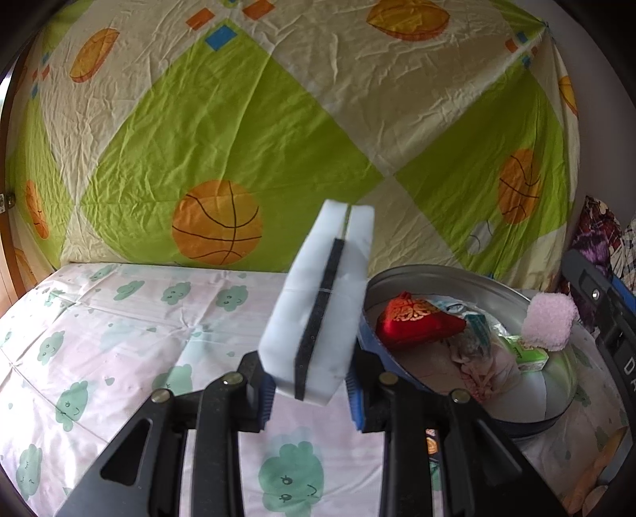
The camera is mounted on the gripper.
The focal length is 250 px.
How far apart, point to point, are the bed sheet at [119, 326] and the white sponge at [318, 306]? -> I get 30.1 cm.
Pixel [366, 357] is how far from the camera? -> That's 9.5 cm.
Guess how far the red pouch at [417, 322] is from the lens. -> Depth: 18.1 cm.
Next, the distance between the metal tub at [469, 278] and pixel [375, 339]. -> ~23.2 cm
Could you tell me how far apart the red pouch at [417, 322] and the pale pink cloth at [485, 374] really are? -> About 9.8 cm.
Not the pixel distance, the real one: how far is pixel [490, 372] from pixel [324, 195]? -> Just about 30.3 cm.
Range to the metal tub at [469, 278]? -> Somewhere near 30.2 cm.
